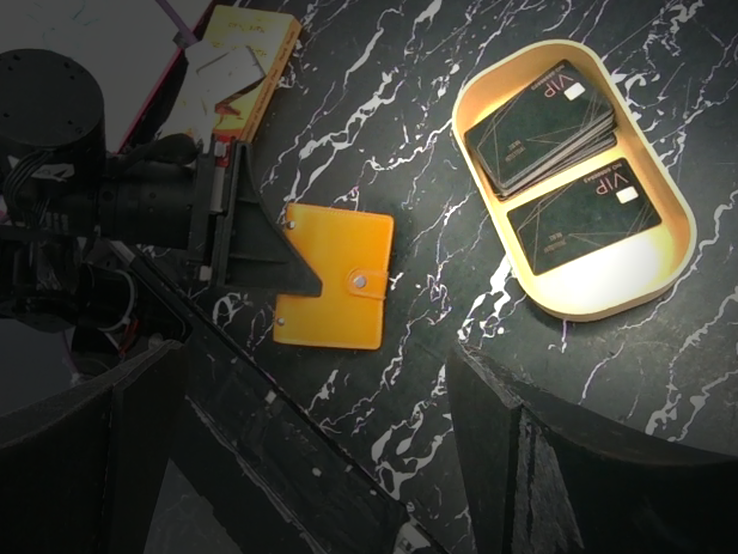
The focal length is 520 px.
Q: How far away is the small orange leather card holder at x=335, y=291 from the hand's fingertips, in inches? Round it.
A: 10 inches
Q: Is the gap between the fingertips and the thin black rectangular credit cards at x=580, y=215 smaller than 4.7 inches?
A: Nope
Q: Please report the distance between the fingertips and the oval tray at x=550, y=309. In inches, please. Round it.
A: 9 inches
